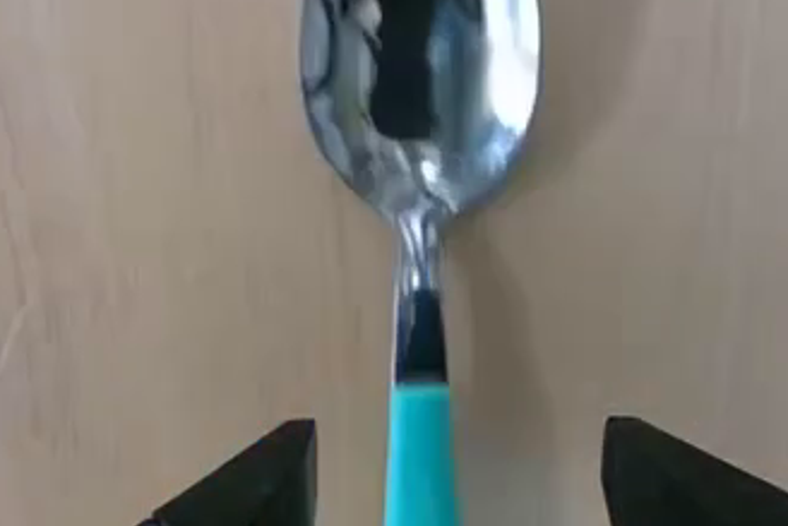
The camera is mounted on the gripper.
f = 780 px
Query: How much should the hand move up or down, in its own frame, to line up with the teal spoon at <416, 243>? Measure in centimeters. Format: JSON Positive means up.
Result: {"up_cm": 2}
Query: Tell me the along-axis distance from the gripper's tips to the teal spoon at <416, 243>. Measure in centimeters. Format: JSON
Result: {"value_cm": 4}
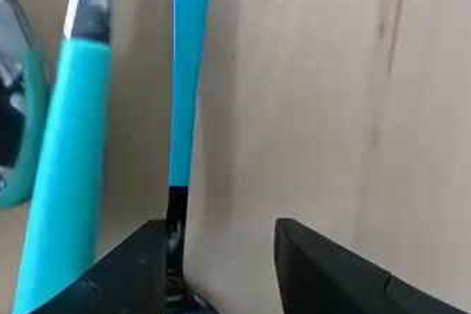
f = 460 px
Query: How much should the hand move up or down, in its own frame, to line up with the teal-blue-handled spoon at <182, 58>? Measure in centimeters. Format: JSON Positive means up.
Result: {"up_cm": 4}
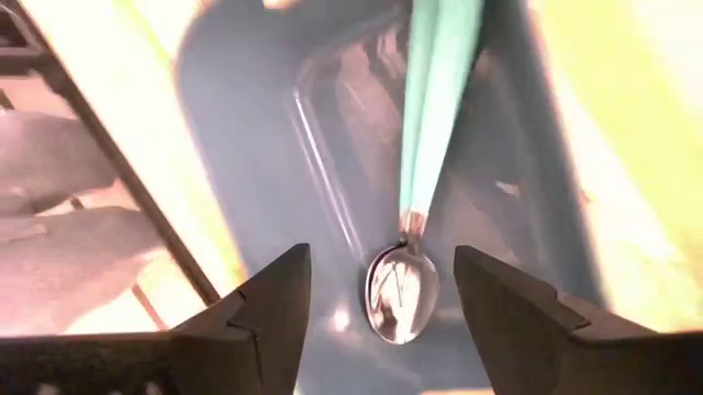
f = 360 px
Query: How much should the hand move up or down, in its own frame, to line up with the green-handled spoon at <423, 165>? Measure in centimeters. Format: JSON Use signs: + is up.
Result: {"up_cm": 1}
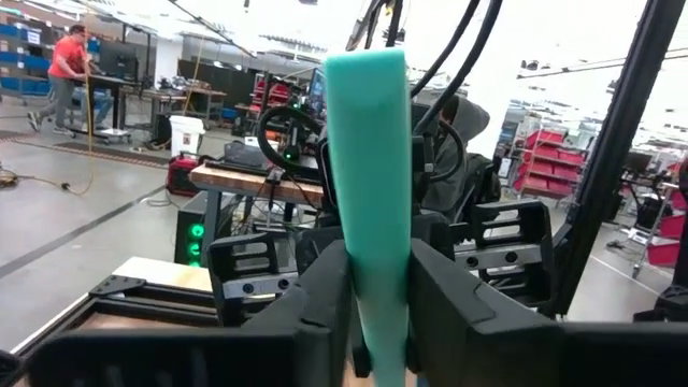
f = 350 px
Query: How much should the hand move up or down, in its own frame, to line up with the handle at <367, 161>? Measure in centimeters. Format: JSON Use signs: + is up.
Result: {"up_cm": 3}
